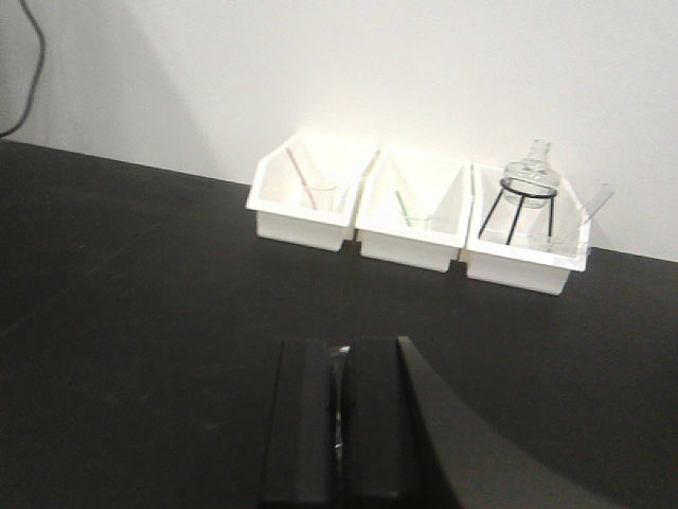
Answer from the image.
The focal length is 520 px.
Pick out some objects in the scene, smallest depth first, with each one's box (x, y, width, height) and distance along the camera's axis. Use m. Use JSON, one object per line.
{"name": "white plastic bin", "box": [462, 164, 128, 131], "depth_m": 0.691}
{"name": "clear glass flask", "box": [503, 140, 56, 69], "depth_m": 0.708}
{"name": "white plastic bin", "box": [247, 135, 130, 116], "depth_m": 0.801}
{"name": "white plastic bin", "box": [356, 148, 115, 123], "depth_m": 0.902}

